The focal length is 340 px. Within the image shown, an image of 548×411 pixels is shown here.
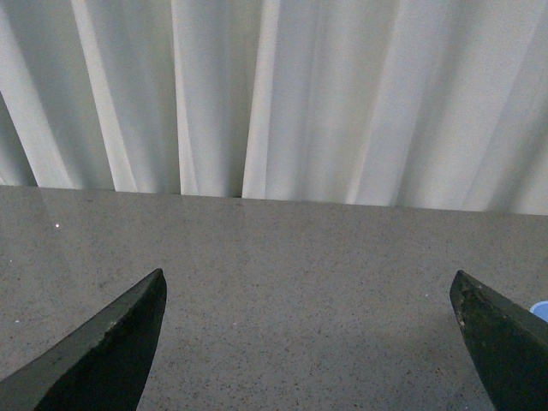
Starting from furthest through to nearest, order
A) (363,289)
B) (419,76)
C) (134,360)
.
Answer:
(419,76) > (363,289) > (134,360)

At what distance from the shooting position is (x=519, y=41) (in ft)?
1.581

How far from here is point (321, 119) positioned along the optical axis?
0.594m

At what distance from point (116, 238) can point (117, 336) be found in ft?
1.737

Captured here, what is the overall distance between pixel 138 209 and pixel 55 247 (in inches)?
5.86

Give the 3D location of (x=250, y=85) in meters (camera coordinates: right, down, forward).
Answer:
(-0.040, -0.213, 0.579)

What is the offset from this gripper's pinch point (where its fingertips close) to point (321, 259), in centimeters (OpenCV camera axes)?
(6.4, 5.3, 42.2)

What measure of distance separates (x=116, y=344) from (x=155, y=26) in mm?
575

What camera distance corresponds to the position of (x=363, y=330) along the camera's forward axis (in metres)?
0.409

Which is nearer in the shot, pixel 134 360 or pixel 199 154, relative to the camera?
pixel 134 360

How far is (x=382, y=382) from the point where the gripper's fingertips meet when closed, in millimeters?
313

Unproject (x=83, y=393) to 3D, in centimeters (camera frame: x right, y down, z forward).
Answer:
(-3.6, 3.4, 6.3)

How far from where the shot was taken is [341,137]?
0.611 m

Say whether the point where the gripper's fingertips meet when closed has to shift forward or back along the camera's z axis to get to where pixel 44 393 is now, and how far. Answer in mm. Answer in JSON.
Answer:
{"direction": "back", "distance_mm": 45}

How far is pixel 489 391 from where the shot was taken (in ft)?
0.280

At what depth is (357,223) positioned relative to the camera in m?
0.610

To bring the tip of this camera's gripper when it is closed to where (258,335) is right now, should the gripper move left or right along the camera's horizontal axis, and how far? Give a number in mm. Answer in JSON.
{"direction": "left", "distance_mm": 27}

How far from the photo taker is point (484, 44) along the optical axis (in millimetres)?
494

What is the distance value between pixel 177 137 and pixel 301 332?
42.3 cm

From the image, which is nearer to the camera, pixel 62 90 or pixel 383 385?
pixel 383 385

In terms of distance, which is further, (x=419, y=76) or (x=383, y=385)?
(x=419, y=76)

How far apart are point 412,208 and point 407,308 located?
27.2 cm

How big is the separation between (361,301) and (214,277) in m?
0.203

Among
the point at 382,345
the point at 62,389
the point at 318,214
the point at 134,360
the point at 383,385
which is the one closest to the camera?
the point at 62,389

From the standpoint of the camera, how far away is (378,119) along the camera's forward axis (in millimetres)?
562

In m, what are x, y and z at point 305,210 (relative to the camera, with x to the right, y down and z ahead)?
(0.059, -0.001, 0.644)

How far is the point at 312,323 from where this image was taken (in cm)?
41.7
